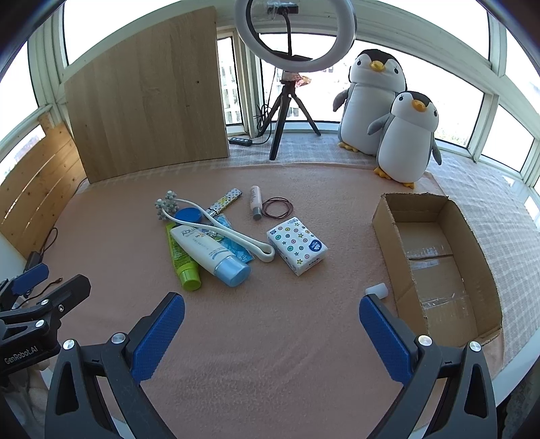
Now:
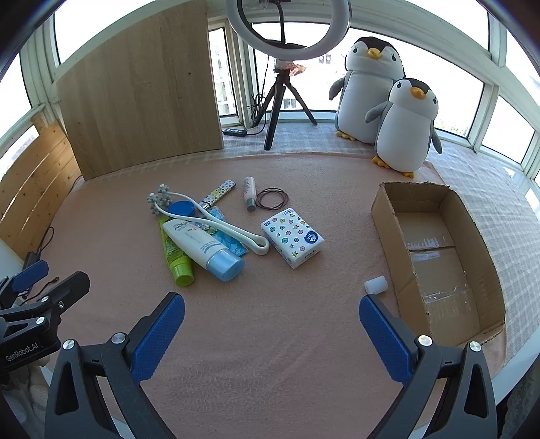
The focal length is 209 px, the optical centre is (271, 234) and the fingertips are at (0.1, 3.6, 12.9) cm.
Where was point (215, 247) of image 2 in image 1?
[222, 253]
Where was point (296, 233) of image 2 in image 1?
[301, 242]
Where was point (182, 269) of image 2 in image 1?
[190, 274]
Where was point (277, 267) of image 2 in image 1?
[282, 273]
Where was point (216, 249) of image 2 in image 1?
[223, 256]
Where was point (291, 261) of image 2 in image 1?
[296, 268]
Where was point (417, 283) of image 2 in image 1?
[416, 289]
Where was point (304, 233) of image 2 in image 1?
[309, 242]
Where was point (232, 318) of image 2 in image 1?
[238, 322]
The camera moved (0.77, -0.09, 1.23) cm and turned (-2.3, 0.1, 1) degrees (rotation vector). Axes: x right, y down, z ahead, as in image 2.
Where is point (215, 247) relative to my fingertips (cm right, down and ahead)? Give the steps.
In image 1: (222, 253)
Lens distortion: small
Corrected for the turn = (222, 253) rotated by (2.3, -0.1, -1) degrees = (222, 245)
Shift in x = 222 - 215 = 7 px, too small to triangulate
Estimated depth ~ 26.3 cm
Right of the camera ~ -7.2 cm
Down from the camera ~ 1.7 cm
From the fingertips = (right, down, depth) - fingertips = (-7.2, 1.7, 26.3) - (0.1, 3.6, 12.9) = (-7.3, -1.9, 13.4) cm
Would the fingertips close on that exact spot? no
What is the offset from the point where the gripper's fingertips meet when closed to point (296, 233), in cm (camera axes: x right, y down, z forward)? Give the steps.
In image 1: (301, 242)
Lens distortion: small
Corrected for the turn = (301, 242) rotated by (2.3, -0.1, -1) degrees = (301, 233)
Shift in x = 301 - 296 = 5 px, too small to triangulate
Estimated depth ~ 27.4 cm
Right of the camera = (x - centre x) * depth / focal length = (296 - 271) * 27.4 / 209 = 3.3 cm
Down from the camera = (y - centre y) * depth / focal length = (233 - 234) * 27.4 / 209 = -0.1 cm
From the fingertips = (right, down, depth) - fingertips = (3.3, -0.1, 27.4) - (0.1, 3.6, 12.9) = (3.2, -3.7, 14.5) cm
Would the fingertips close on that exact spot? no
